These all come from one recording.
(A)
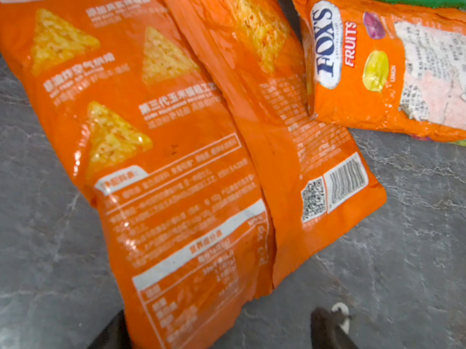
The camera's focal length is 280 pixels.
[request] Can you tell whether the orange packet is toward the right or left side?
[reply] Left.
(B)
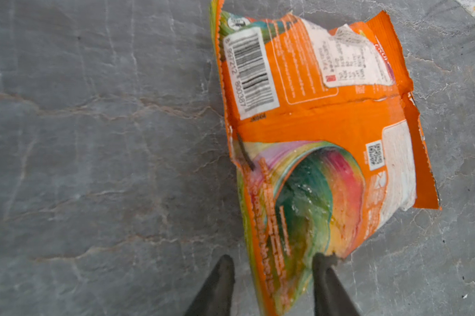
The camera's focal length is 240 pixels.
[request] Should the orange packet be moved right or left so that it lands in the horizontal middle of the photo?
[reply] Left.
